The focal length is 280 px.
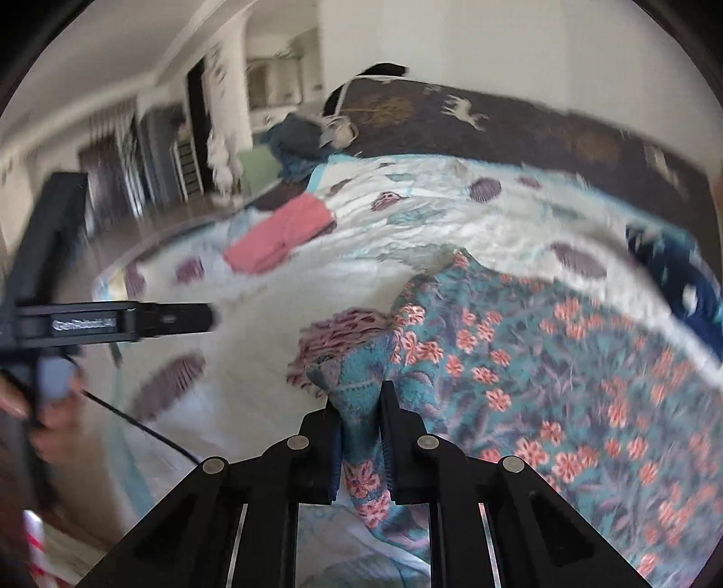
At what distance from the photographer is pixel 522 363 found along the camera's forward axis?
0.600 feet

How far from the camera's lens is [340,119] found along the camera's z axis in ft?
3.512

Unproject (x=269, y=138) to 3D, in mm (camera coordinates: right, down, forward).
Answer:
(-440, -845, 1055)

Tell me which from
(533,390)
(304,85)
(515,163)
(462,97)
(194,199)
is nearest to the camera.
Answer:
(533,390)

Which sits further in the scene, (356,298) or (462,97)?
(462,97)

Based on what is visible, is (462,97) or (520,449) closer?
(520,449)

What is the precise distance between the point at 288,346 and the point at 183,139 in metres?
3.915

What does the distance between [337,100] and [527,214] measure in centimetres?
118.2

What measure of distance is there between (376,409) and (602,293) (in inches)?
13.92

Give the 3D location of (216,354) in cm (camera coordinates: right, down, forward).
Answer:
(-13.0, 3.2, 22.2)

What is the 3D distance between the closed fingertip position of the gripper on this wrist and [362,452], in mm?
32

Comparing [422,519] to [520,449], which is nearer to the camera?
[422,519]

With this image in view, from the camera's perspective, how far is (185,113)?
2.246m

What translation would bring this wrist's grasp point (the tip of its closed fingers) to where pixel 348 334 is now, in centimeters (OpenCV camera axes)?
(-1.3, -2.4, 9.0)

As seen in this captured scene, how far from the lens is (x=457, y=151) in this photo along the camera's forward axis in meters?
0.924

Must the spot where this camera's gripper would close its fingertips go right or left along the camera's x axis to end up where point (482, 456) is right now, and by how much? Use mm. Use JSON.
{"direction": "right", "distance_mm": 66}

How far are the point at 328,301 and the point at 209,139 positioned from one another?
10.526ft

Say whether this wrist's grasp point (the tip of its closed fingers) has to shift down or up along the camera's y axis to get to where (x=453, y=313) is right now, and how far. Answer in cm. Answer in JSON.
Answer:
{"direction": "up", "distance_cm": 4.1}

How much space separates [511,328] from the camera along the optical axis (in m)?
0.211

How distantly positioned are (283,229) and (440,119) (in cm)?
95.9

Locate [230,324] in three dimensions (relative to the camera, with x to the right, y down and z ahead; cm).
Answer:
(-13.9, 0.7, 26.8)

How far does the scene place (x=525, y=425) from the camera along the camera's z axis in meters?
0.144

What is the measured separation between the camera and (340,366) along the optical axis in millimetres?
106

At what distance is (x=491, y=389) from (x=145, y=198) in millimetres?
4517

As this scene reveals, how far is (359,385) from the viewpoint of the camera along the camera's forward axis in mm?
104

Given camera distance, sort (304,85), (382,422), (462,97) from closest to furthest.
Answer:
(382,422)
(462,97)
(304,85)

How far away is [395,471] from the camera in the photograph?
68 mm
